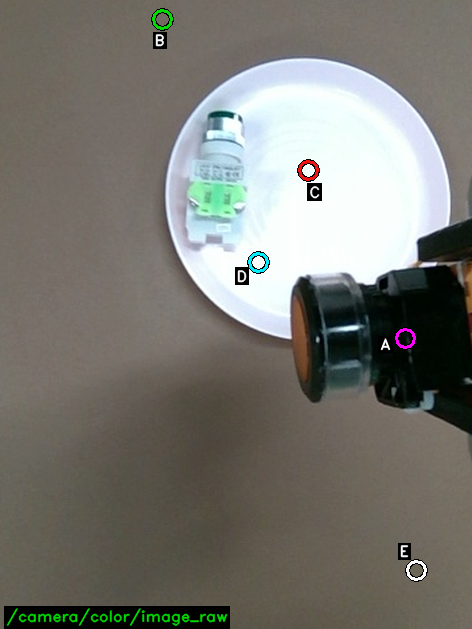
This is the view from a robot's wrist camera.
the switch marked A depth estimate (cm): 13.2
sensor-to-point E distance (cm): 33.9
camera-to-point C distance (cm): 34.5
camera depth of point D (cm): 34.1
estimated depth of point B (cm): 34.6
